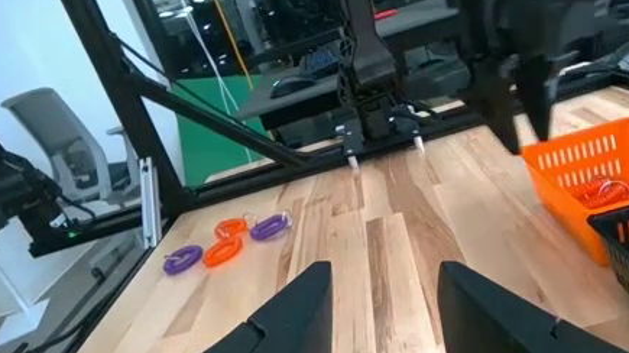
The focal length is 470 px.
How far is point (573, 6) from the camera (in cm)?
32.4
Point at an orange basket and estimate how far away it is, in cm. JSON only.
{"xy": [626, 152], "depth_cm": 44.6}
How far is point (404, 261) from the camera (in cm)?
44.5
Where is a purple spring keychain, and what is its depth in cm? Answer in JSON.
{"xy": [184, 258], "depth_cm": 59.8}
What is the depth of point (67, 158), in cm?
244.1
